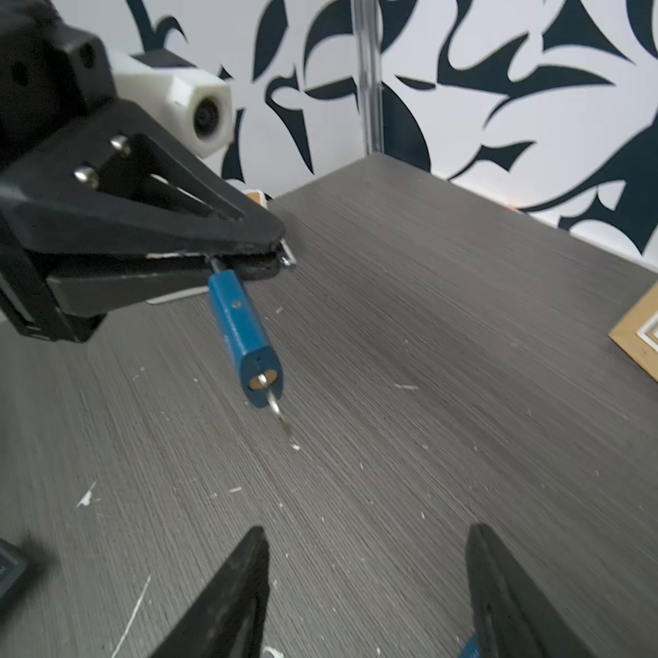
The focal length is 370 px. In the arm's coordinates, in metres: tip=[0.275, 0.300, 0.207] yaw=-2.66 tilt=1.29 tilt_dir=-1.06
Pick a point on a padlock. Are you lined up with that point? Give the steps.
Padlock: pixel (243, 330)
Where the gripper would land if lowered vertically: below the image
Offset right in the image ≈ -0.037 m
Offset up in the image ≈ 0.051 m
Image right, in the arm's axes = (cos(yaw), sin(yaw)) = (cos(-2.66), sin(-2.66)) = (-0.886, -0.463)
Image up, in the arm's axes = (-sin(yaw), cos(yaw)) = (0.463, -0.886)
Move = offset right * image right + offset up * image up = -0.037 * (-0.886, -0.463) + 0.051 * (0.463, -0.886) = (0.056, -0.028) m
New position = tip + move = (0.275, 0.300) + (0.056, -0.028) = (0.331, 0.272) m
Distance to move = sqrt(0.056^2 + (-0.028)^2) = 0.063 m
Lined up (within 0.02 m)? 0.063 >= 0.02, so no
